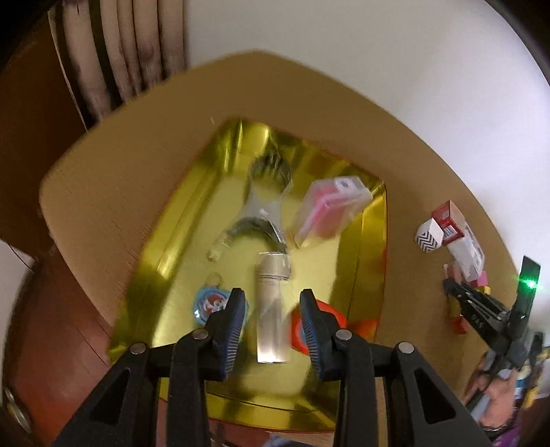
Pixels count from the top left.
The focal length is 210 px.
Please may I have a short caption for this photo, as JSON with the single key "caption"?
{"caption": "A black gripper reaches over a gold tray of small items on a rounded brown table"}
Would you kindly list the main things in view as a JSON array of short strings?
["gold tray", "pink and white item", "clear and black curved item", "silvery white upright item", "blue round item", "red round item", "black gripper fingers", "brown table", "small items at the table's right edge"]
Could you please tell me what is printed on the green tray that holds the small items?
The tray holding the small items is actually gold or yellow rather than green, and I can't see any print on it.
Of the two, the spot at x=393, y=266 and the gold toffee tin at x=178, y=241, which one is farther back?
The spot at x=393, y=266
